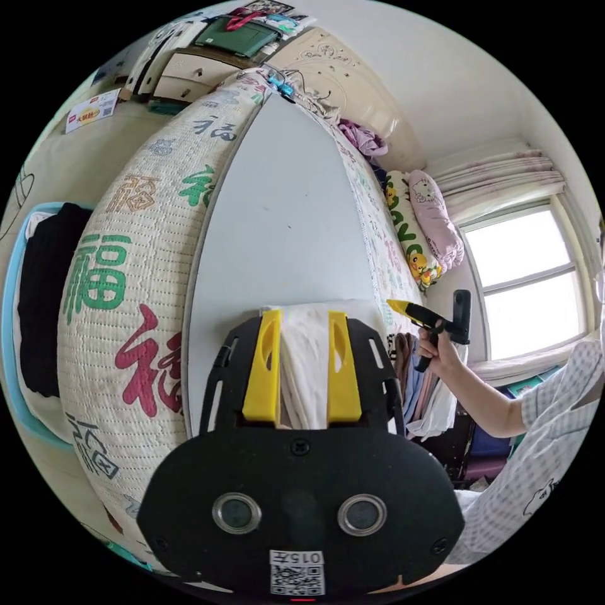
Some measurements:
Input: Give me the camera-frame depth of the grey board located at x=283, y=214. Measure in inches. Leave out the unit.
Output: 10.9
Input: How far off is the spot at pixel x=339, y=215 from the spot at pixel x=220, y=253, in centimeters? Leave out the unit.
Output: 36.4
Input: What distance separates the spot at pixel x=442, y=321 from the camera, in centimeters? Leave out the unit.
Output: 25.6
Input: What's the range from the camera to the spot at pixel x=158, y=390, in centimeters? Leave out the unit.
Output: 12.2
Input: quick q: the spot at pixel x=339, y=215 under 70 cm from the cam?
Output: Yep
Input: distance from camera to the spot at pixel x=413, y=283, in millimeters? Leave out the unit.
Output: 1101
